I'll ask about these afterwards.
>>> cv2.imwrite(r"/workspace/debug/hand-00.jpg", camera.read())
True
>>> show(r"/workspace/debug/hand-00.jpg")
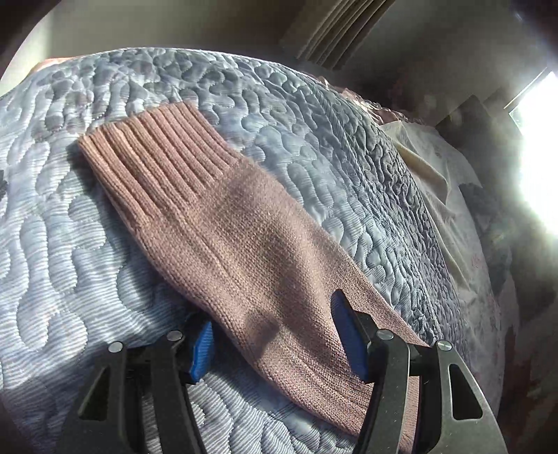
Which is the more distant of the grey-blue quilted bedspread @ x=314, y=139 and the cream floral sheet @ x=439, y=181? cream floral sheet
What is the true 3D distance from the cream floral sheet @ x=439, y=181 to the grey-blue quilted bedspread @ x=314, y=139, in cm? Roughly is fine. 46
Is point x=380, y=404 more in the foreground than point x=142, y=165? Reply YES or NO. YES
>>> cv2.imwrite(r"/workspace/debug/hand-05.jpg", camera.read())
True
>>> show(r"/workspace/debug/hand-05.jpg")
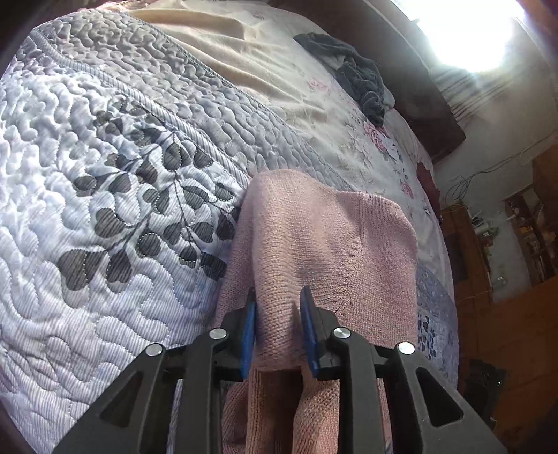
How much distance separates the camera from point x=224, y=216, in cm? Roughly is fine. 18
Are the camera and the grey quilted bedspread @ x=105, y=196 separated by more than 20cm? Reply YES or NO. NO
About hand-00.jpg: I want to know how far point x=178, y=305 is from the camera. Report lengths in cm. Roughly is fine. 10
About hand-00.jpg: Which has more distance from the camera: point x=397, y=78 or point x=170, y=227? point x=397, y=78
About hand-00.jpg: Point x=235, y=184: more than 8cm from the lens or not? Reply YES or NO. YES
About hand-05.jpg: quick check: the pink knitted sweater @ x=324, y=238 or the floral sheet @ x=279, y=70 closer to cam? pink knitted sweater
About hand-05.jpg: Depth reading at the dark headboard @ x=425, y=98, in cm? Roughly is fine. 106
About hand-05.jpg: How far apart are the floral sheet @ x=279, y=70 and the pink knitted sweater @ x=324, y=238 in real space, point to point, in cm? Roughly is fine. 46
